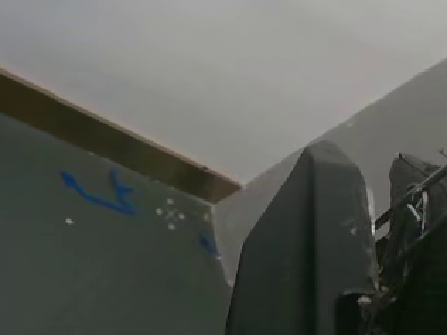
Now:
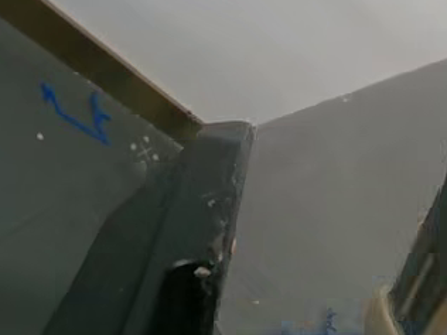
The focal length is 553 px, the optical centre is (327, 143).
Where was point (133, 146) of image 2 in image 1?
[159, 211]
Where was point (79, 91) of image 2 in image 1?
[98, 169]
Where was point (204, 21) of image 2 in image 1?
[199, 80]
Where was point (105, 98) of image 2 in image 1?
[123, 171]
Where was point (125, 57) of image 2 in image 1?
[133, 128]
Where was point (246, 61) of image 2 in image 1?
[247, 108]
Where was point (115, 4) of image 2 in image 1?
[113, 83]
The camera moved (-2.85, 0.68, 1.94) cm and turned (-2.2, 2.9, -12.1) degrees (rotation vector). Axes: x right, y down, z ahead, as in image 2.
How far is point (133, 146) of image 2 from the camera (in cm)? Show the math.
In image 1: (159, 211)
Lens distortion: small
Corrected for the turn = (159, 211) rotated by (2.2, -2.9, 12.1) degrees = (120, 151)
Disparity in x = 120 - 133 = -13 px
Pixels from centre = 120 - 327 = -207 px
Depth = (focal length · move right - pixels from centre · move ahead) / disparity = (553 · (-2.85) - (-207) · 1.94) / (-13) = (-1576.05 - (-401.58)) / (-13) = -1174.47 / (-13) = 90.3 cm
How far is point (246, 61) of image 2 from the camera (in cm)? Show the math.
In image 1: (247, 108)
Lens distortion: small
Corrected for the turn = (247, 108) rotated by (2.2, -2.9, 12.1) degrees = (230, 67)
Disparity in x = 230 - 246 = -16 px
Pixels from centre = 230 - 327 = -97 px
Depth = (focal length · move right - pixels from centre · move ahead) / disparity = (553 · (-2.85) - (-97) · 1.94) / (-16) = (-1576.05 - (-188.18)) / (-16) = -1387.87 / (-16) = 86.7 cm
